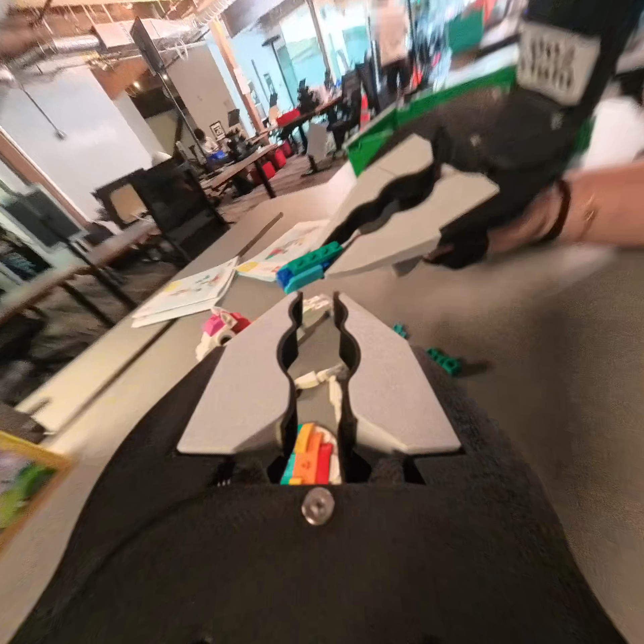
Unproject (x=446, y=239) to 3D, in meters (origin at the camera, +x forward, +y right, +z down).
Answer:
(0.146, 0.067, -0.045)

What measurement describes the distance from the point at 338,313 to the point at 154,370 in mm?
322

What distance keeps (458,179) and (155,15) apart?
25.220ft

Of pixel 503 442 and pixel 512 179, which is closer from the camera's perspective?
pixel 503 442

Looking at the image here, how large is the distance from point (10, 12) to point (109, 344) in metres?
6.10

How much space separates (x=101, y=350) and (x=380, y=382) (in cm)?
53.8

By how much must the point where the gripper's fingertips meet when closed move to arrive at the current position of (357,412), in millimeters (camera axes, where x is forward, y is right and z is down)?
(-80, 9, 39)

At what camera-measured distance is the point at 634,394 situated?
0.15 meters

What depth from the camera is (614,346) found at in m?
0.17

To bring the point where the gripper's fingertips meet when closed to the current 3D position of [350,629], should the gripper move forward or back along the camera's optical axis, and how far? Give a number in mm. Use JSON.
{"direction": "back", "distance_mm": 115}

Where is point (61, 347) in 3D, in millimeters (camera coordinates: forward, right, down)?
(2358, -2273, 227)

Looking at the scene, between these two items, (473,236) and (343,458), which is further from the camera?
(343,458)

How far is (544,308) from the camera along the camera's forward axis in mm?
209

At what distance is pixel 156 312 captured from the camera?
18.24 inches

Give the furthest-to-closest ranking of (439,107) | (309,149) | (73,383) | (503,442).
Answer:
(309,149) → (73,383) → (439,107) → (503,442)

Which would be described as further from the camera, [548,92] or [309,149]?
[309,149]

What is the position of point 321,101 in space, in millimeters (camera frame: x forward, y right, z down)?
(3914, -12, -3195)

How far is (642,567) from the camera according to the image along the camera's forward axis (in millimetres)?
109

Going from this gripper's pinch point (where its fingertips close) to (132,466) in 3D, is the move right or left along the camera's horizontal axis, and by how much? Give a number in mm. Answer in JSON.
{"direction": "left", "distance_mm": 42}

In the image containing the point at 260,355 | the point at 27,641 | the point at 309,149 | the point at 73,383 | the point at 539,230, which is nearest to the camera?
the point at 27,641

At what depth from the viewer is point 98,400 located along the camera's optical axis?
0.34 meters

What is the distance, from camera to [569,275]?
22.3 cm

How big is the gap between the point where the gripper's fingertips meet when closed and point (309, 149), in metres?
4.70

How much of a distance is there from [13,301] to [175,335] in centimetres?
206.4

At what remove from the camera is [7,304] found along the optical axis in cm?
164.0

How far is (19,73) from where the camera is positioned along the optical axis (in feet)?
13.23

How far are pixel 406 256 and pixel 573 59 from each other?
0.12 meters
